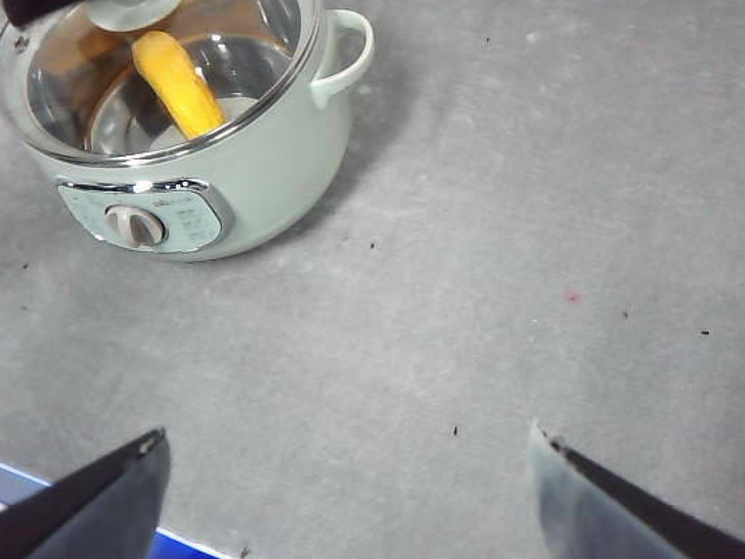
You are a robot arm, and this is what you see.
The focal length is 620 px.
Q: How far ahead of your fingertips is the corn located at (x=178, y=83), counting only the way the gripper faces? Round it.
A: It's 41 centimeters.
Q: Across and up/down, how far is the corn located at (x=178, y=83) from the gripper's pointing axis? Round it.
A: To line the gripper up with the corn located at (x=178, y=83) in its own frame, it should move 14 centimeters left and 7 centimeters up.
